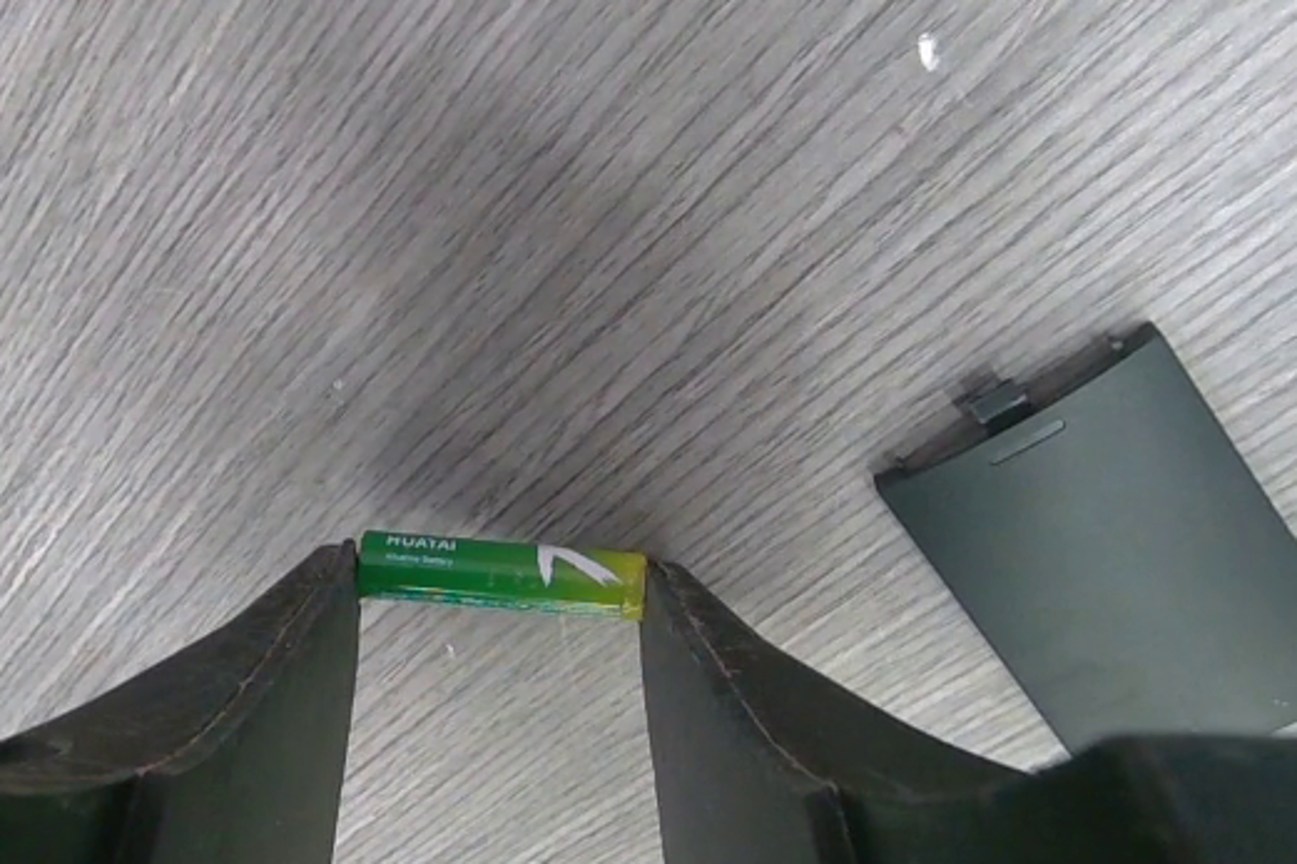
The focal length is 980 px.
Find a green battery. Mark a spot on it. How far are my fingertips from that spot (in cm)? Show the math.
Where the fingertips would meet: pixel (500, 585), depth ≈ 14.9 cm
Green battery: pixel (402, 566), depth ≈ 14.2 cm
Ahead = object depth - fingertip depth = 14.2 - 14.9 = -0.7 cm
Right of the fingertips ≈ -1.4 cm
Down from the fingertips ≈ -0.4 cm
Distance = √(ahead² + right² + down²) = √((-0.7)² + (-1.4)² + (-0.4)²) = 1.6 cm
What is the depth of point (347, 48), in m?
0.131
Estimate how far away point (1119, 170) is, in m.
0.113
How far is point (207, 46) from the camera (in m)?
0.136
